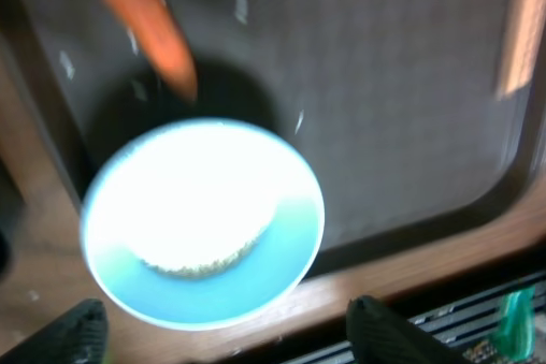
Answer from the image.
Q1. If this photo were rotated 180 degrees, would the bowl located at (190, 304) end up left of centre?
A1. no

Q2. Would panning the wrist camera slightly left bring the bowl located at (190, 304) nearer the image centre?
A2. yes

